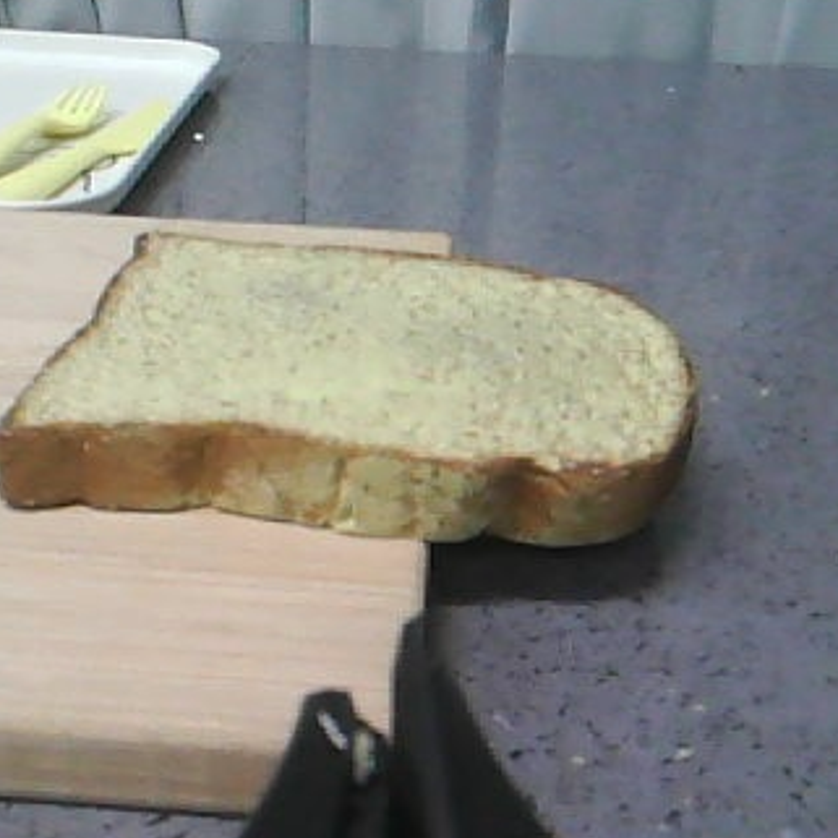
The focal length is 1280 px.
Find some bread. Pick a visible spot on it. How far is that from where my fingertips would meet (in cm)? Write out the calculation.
Where the fingertips would meet: at (393, 784), depth ~ 11.7 cm
Bread: at (353, 390), depth ~ 27.7 cm
Forward = object depth - fingertip depth = 27.7 - 11.7 = 16.0 cm
Right of the fingertips ~ -0.4 cm
Down from the fingertips ~ -4.1 cm
Distance = sqrt(forward**2 + right**2 + down**2) = sqrt(16.0**2 + (-0.4)**2 + (-4.1)**2) = 16.5 cm
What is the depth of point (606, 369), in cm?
29.6
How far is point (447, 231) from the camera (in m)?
0.472
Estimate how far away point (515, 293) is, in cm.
33.1
